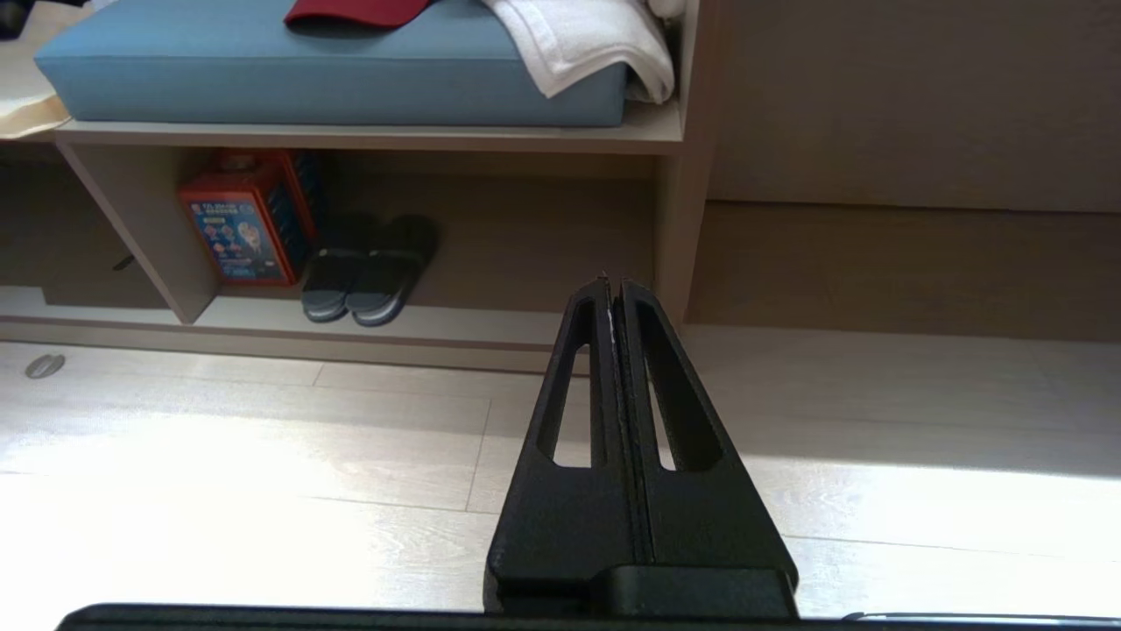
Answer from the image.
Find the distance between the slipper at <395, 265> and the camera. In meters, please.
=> 1.013 m
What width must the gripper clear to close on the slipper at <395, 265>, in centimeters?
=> 9.9 cm
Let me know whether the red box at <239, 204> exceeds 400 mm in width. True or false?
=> false
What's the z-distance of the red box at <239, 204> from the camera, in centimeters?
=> 91.6 cm
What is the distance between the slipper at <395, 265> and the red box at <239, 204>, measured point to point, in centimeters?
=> 26.1 cm
